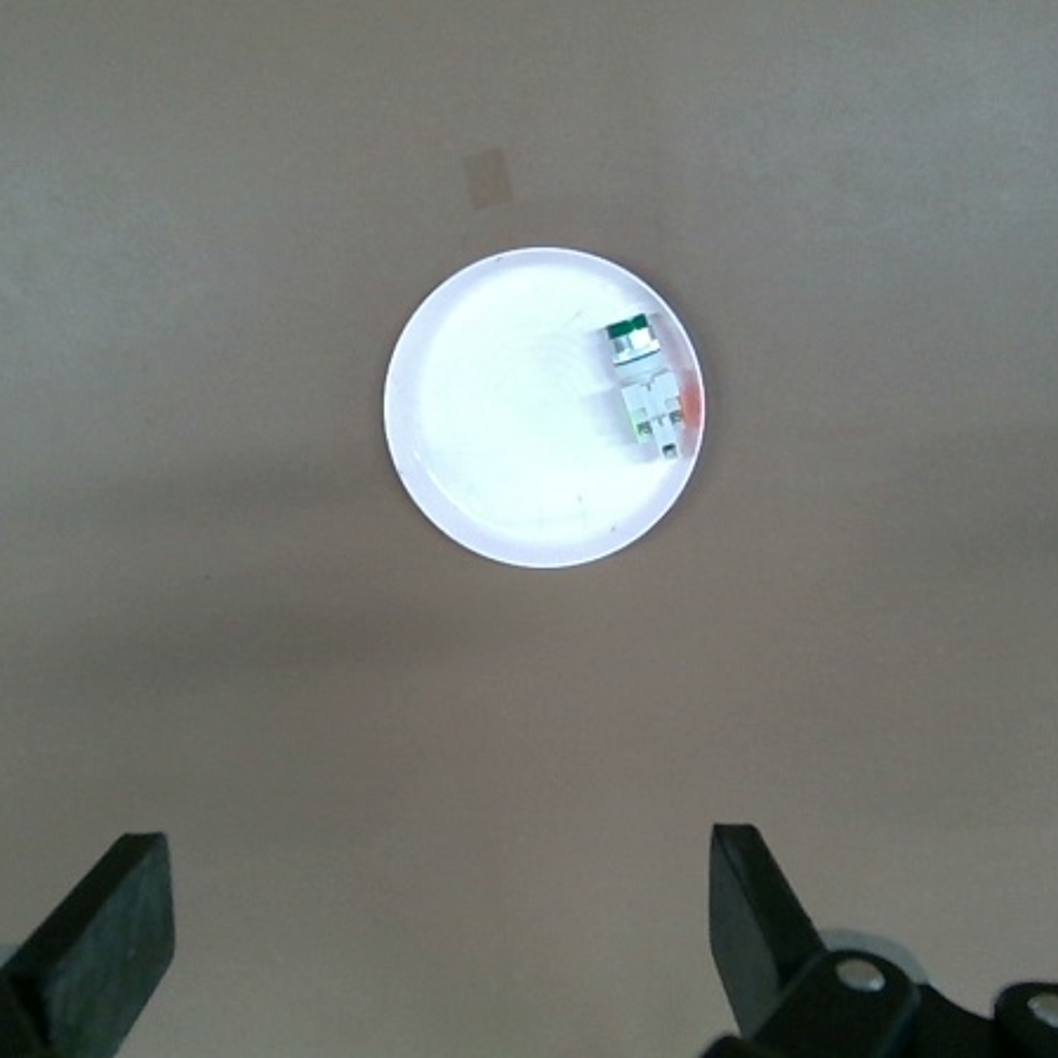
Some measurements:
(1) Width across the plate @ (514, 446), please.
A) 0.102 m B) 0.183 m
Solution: B) 0.183 m
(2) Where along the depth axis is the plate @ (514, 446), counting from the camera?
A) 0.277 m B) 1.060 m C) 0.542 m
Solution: C) 0.542 m
